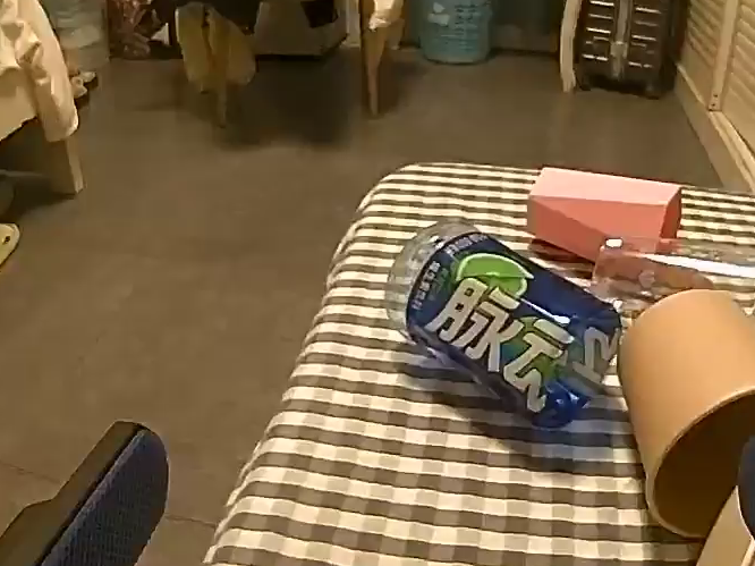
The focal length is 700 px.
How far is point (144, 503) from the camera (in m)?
0.097
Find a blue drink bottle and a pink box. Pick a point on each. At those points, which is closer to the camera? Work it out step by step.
Blue drink bottle: pixel (507, 324), depth ≈ 31.2 cm
Pink box: pixel (605, 205), depth ≈ 43.4 cm
Depths: 31.2 < 43.4
Answer: blue drink bottle
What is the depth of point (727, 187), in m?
1.708
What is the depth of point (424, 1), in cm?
246.1
